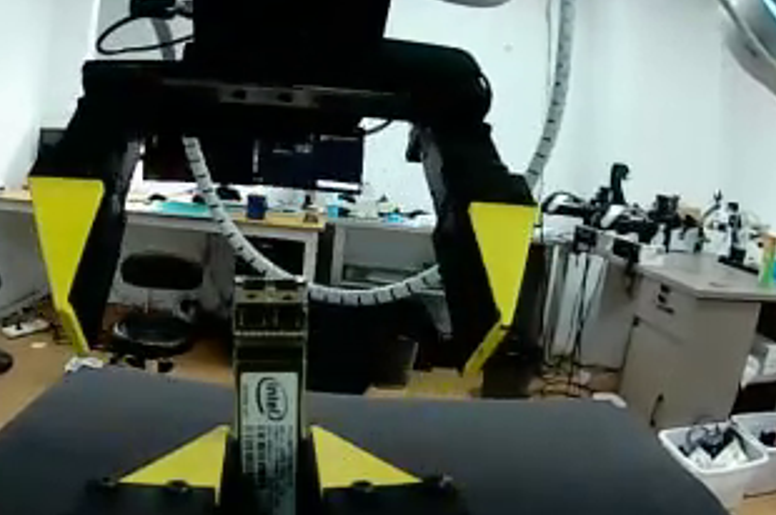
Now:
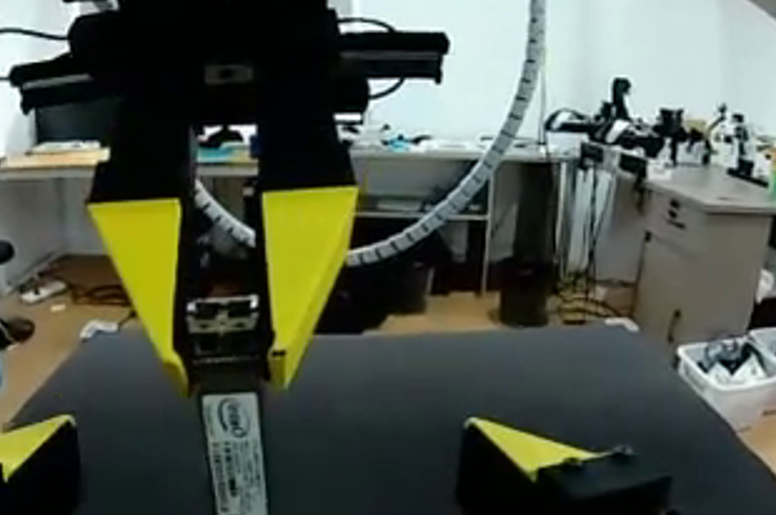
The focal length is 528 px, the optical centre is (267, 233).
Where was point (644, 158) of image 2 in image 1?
[637, 243]
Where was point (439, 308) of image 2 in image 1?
[420, 383]
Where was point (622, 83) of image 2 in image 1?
[620, 169]
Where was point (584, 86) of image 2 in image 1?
[582, 170]
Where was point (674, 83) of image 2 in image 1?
[671, 171]
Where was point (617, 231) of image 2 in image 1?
[605, 315]
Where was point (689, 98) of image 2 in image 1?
[686, 186]
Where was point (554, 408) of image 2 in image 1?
[541, 474]
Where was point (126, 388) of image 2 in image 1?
[108, 423]
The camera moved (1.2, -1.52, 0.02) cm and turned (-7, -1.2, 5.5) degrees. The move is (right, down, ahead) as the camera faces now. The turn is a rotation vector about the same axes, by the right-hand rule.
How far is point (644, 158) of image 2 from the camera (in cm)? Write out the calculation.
Match in image 1: (637, 243)
Lens distortion: too large to triangulate
Depth ~ 162.7 cm
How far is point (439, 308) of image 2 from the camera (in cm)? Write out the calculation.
Match in image 1: (420, 383)
Lens distortion: too large to triangulate
Depth ~ 241.3 cm
